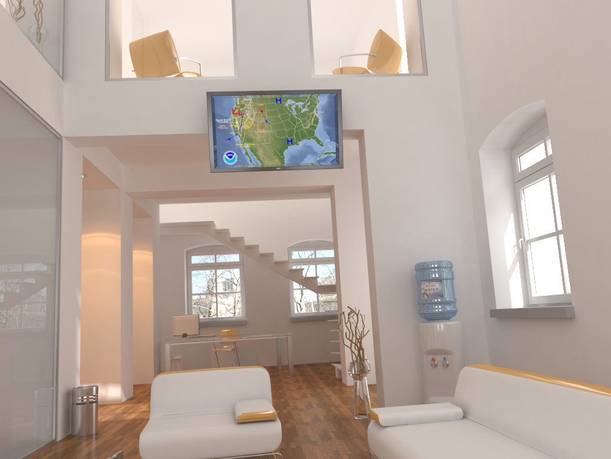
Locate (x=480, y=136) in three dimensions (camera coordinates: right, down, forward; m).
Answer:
(1.79, -0.95, 5.41)

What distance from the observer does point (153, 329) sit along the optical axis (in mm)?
9556

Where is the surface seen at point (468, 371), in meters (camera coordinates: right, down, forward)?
(1.06, 0.92, 3.44)

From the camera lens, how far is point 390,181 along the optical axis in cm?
566

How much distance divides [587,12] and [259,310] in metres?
9.14

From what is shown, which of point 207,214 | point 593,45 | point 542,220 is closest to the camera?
point 593,45

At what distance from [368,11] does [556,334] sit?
3972mm

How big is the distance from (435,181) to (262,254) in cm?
566

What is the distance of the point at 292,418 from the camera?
5.45 meters

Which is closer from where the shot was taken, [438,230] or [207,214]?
[438,230]

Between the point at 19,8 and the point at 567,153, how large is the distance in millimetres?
4684

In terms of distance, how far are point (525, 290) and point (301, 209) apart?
7264 millimetres

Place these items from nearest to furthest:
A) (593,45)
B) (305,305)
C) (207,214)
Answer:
(593,45) → (207,214) → (305,305)

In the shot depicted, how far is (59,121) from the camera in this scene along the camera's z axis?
5373mm

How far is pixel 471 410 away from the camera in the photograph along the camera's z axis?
3217mm

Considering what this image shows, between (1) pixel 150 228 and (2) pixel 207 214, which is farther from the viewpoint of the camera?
(2) pixel 207 214

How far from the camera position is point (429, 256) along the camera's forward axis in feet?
18.2

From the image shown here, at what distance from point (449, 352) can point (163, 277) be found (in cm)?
799

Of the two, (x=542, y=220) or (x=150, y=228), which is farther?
(x=150, y=228)

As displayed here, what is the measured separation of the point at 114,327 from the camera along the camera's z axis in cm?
736

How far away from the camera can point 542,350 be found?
4383mm

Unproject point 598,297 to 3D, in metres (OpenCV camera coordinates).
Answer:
(2.01, 0.46, 3.62)

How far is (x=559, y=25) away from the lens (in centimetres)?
395
